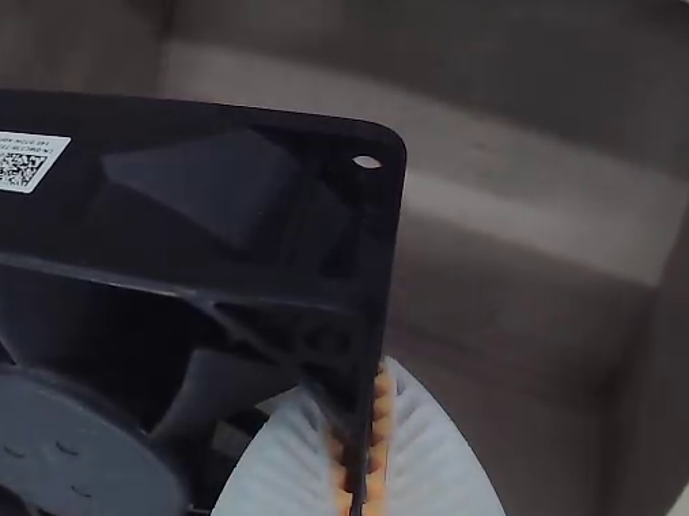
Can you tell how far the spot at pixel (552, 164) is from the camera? 196 mm
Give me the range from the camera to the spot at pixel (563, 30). 180 mm
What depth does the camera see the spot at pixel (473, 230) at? 212 mm
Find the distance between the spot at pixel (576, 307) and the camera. 212 mm
